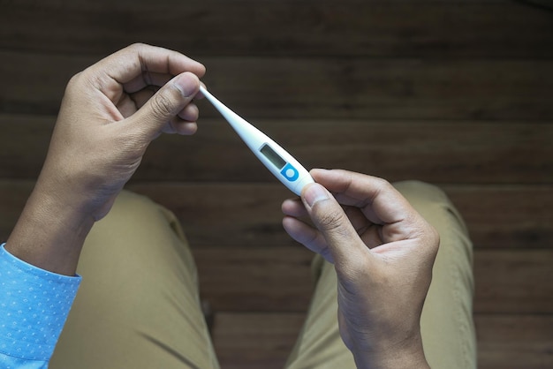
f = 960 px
[request] To grasp the digital thermometer, what opening width is needed in metres?
[reply] 0.018 meters
[request] Distance of the digital thermometer from the lens?
a) 1.626 meters
b) 3.449 meters
c) 0.767 meters
[reply] c)
